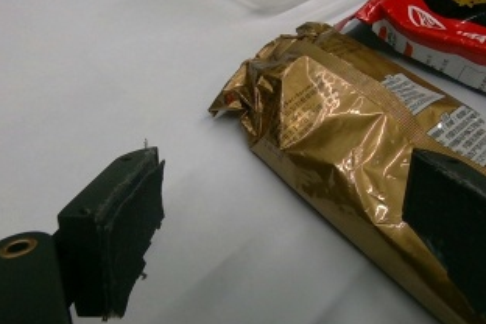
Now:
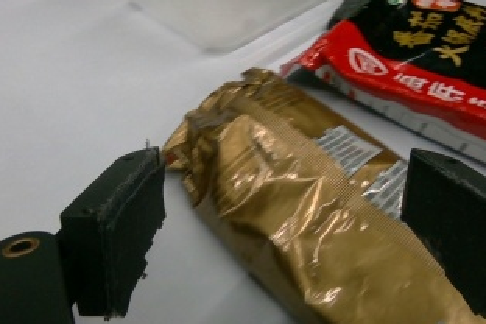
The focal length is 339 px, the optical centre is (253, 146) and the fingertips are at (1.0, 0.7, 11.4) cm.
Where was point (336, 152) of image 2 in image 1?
[399, 93]
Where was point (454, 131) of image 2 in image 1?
out of view
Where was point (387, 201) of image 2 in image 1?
[453, 140]
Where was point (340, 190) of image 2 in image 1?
[405, 126]
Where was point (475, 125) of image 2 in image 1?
out of view
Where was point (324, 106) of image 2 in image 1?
[382, 57]
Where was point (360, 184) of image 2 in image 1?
[425, 122]
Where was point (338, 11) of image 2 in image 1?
out of view
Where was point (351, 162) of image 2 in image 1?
[415, 102]
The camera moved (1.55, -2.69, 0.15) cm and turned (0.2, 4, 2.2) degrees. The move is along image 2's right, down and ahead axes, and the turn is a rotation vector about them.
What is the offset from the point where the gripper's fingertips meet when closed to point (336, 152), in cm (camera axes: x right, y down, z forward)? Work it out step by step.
Same point in image 1: (399, 93)
Lens distortion: small
Corrected for the turn = (399, 93) rotated by (-0.2, -4, -2.2) degrees = (370, 91)
Shift in y = 91 - 152 = -61 px
Pixels from centre = 91 - 146 = -55 px
Depth = (focal length * move down - pixels from centre * move ahead) / shift = (339 * (-2.69) - (-55) * 0.15) / (-61) = (-911.91 - (-8.25)) / (-61) = -903.66 / (-61) = 14.8 cm
Right of the camera = (x - centre x) * depth / focal length = (336 - 253) * 14.8 / 339 = 3.6 cm
Down from the camera = (y - centre y) * depth / focal length = (152 - 146) * 14.8 / 339 = 0.3 cm
Offset = (right, down, depth) - fingertips = (3.6, 0.3, 14.8) - (1.0, 0.7, 11.4) = (2.6, -0.4, 3.4) cm
Is that point where the fingertips would close? no
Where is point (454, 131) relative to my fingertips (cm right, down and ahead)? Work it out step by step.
Same point in image 1: out of view, so can't triangulate
Depth: about 17.0 cm
Right of the camera = (x - centre x) * depth / focal length = (454 - 253) * 17.0 / 339 = 10.1 cm
Down from the camera = (y - centre y) * depth / focal length = (131 - 146) * 17.0 / 339 = -0.8 cm
Offset = (right, down, depth) - fingertips = (10.1, -0.8, 17.0) - (1.0, 0.7, 11.4) = (9.1, -1.5, 5.6) cm
Is that point where the fingertips would close? no
